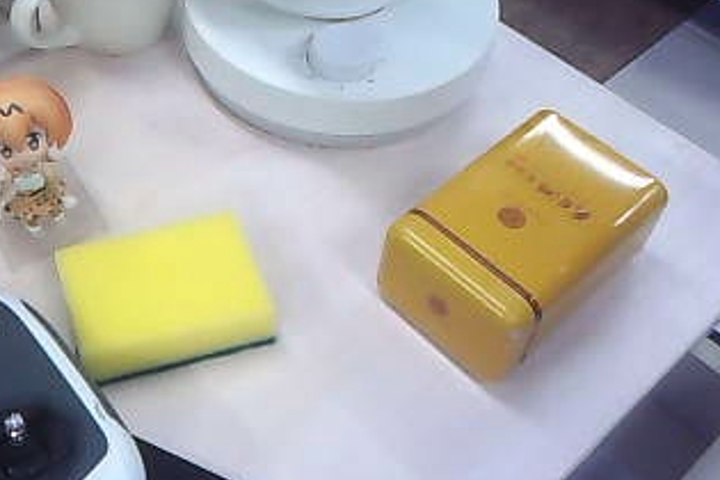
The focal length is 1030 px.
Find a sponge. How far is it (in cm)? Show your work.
Pixel: (177, 293)
Opposite edges: (73, 318), (259, 272)
Apparent size = √((259 - 73)² + (318 - 272)²) = 192 px
Real size ≈ 9.8 cm
Depth = focal length × real size / apparent size = 1030 × 9.8 / 192 = 52.6 cm
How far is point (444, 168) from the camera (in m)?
0.64
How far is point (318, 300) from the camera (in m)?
0.57
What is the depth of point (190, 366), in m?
0.54
